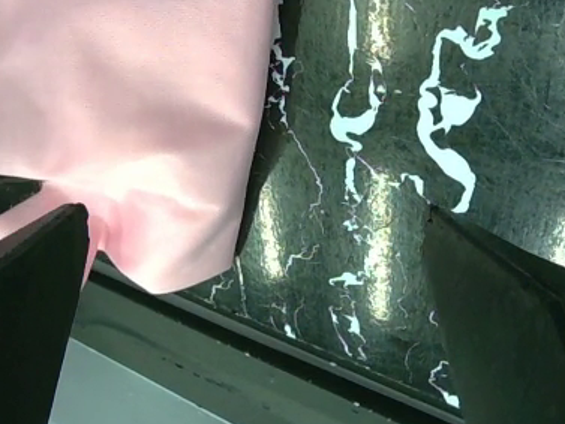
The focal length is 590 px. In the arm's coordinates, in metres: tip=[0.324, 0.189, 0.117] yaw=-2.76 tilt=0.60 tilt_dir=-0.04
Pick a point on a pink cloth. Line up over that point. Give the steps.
Pink cloth: at (93, 18)
Where the gripper would land: (402, 49)
Offset right in the image ≈ -0.107 m
Offset up in the image ≈ 0.008 m
Image right, in the arm's axes = (cos(yaw), sin(yaw)) = (cos(-2.76), sin(-2.76)) = (-0.928, -0.372)
Image up, in the arm's axes = (-sin(yaw), cos(yaw)) = (0.372, -0.928)
Move = offset right * image right + offset up * image up = -0.107 * (-0.928, -0.372) + 0.008 * (0.372, -0.928) = (0.102, 0.032) m
Goal = tip + move = (0.324, 0.189) + (0.102, 0.032) = (0.426, 0.221) m
Length of the move = sqrt(0.102^2 + 0.032^2) = 0.107 m
Lined up to begin with (within 0.02 m)? 0.107 >= 0.02, so no
